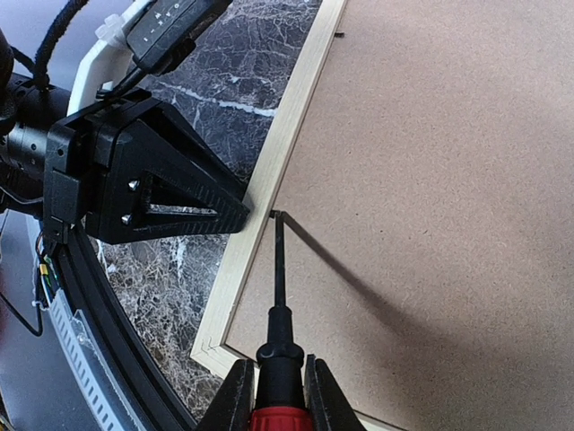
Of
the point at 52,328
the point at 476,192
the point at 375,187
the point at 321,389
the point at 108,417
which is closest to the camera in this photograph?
the point at 321,389

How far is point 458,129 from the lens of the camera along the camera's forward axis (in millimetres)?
138

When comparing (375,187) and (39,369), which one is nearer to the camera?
(375,187)

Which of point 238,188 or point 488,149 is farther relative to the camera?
point 238,188

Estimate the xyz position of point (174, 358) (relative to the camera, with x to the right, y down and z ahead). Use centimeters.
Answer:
(-7.8, 10.6, 20.4)

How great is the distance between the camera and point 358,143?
162 millimetres

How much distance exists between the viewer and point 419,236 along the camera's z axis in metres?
0.14

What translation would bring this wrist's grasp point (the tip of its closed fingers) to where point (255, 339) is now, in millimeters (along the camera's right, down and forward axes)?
(-14, 18, 71)

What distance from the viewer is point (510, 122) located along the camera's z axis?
125 mm

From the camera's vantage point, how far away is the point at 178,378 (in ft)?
0.65

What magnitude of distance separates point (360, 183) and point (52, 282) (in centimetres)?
38.2

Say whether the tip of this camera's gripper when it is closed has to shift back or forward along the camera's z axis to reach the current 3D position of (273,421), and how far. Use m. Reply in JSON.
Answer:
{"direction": "back", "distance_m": 0.035}

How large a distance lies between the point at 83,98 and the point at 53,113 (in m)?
0.03

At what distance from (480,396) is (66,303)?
38.3cm

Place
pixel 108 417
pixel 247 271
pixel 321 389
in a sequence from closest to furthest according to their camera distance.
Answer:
1. pixel 321 389
2. pixel 247 271
3. pixel 108 417

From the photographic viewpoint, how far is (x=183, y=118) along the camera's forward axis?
0.17 m

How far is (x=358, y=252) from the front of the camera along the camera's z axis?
14.9cm

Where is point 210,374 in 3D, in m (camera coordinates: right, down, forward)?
(-0.047, 0.108, 0.188)

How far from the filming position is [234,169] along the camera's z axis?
0.719ft

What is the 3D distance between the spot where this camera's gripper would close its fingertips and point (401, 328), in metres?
0.07

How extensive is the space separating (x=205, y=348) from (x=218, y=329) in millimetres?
17

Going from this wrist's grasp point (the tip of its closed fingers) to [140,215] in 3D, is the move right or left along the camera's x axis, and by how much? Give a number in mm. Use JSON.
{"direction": "left", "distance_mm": 76}

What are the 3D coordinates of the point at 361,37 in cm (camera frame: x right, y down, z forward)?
(5.5, -11.9, 17.6)

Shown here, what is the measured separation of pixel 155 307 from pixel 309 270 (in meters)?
0.14

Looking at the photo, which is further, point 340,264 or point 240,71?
point 240,71

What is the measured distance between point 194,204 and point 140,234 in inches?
1.50

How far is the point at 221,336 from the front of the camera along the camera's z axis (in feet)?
0.56
